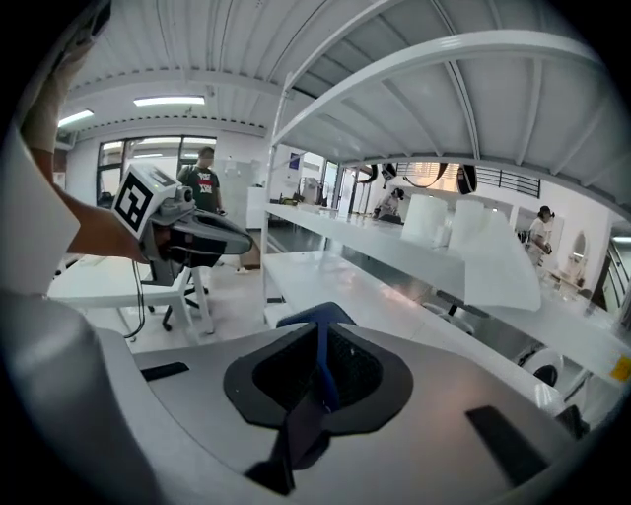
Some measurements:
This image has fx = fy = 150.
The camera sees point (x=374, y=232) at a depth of 274 millimeters.
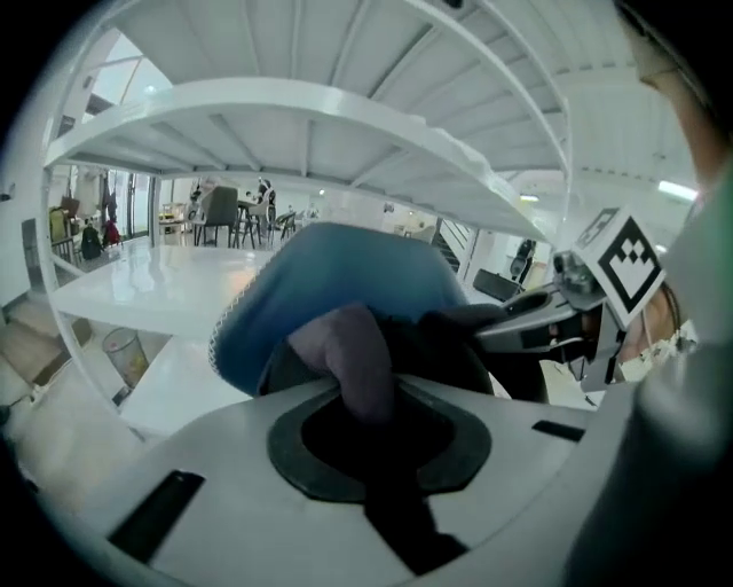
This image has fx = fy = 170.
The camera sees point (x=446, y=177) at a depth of 440 millimeters.
